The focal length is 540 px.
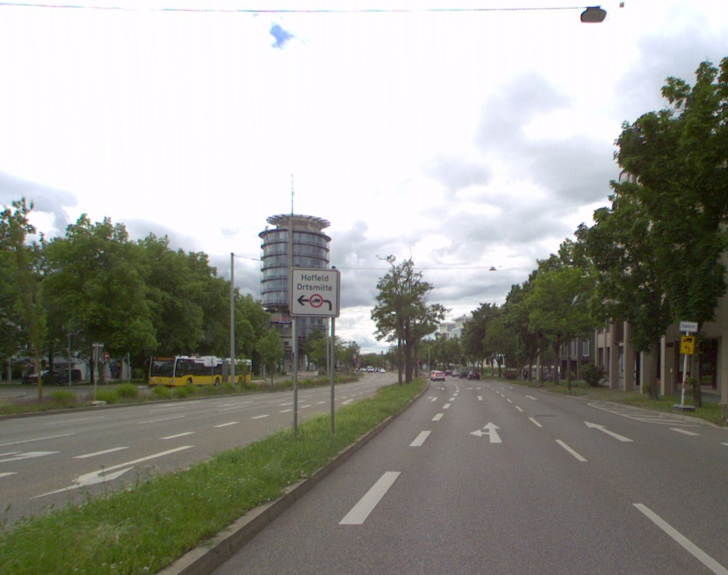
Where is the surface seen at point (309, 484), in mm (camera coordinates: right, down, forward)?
(-721, 2668, 7337)

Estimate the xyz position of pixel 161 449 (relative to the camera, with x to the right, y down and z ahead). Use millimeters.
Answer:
(-4055, 3315, 11475)

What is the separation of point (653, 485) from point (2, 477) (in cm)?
950

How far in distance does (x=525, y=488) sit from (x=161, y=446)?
28.2ft

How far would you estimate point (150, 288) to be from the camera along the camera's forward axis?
58.7 metres

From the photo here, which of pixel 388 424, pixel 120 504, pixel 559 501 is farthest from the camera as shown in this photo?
pixel 388 424

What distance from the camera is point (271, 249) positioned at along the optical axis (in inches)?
471

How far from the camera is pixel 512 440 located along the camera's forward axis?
11507mm

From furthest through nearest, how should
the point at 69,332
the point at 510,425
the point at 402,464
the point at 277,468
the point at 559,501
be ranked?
the point at 69,332 → the point at 510,425 → the point at 402,464 → the point at 277,468 → the point at 559,501

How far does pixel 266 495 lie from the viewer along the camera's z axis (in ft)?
19.8

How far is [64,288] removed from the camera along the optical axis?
5262 centimetres

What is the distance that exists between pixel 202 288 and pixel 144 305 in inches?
498

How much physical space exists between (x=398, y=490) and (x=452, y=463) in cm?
220

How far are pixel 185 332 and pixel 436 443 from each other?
5147 cm

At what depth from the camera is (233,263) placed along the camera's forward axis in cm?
4589

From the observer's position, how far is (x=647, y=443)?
1012 cm

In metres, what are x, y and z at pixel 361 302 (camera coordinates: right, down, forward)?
(0.01, 0.36, 11.98)

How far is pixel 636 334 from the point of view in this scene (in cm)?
2462

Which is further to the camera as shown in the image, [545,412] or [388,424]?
[545,412]

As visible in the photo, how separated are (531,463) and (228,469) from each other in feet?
15.4

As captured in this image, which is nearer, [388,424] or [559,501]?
[559,501]

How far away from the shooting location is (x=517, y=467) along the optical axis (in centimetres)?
804

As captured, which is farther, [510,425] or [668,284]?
[668,284]
